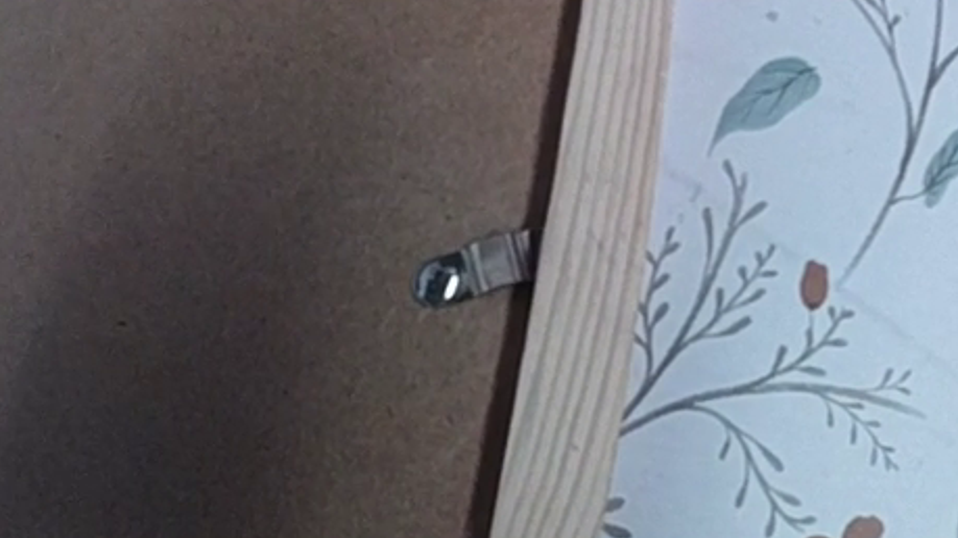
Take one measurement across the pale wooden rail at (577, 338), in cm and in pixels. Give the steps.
Physical size ≈ 1.6 cm
Opposite edges: (526, 330), (630, 348)
Size in the image = √((630 − 526)² + (348 − 330)²) = 106 px
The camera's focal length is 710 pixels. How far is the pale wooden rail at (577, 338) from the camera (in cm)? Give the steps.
Distance = focal length × physical size / size in the image = 710 × 1.6 / 106 = 10.7 cm
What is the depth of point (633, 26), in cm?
11.5
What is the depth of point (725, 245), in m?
0.114
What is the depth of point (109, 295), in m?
0.110
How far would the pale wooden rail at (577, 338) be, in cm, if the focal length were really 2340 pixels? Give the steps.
Distance = focal length × physical size / size in the image = 2340 × 1.6 / 106 = 35.3 cm
